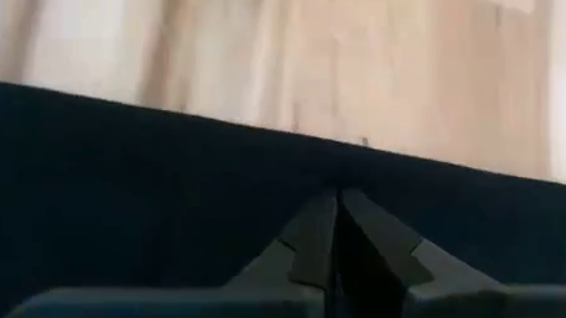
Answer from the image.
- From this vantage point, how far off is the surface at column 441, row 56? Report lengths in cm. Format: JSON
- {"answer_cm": 12.6}
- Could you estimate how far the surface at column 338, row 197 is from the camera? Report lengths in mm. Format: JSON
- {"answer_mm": 101}
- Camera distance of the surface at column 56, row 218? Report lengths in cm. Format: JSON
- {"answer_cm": 10.2}
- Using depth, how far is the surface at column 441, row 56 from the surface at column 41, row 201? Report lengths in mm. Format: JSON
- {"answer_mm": 122}
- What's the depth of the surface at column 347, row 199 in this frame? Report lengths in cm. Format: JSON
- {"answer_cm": 9.6}
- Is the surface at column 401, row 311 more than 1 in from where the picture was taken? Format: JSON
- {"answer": true}
